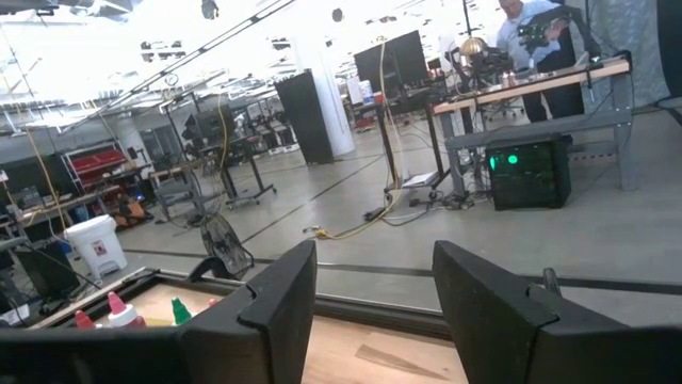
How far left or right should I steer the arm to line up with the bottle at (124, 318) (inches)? 10.5 in left
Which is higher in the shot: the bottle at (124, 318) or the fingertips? the fingertips
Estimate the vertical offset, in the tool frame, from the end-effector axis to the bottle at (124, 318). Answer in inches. 8.7 in down
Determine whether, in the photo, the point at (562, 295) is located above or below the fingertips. below
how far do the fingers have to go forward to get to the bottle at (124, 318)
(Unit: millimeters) approximately 227 mm
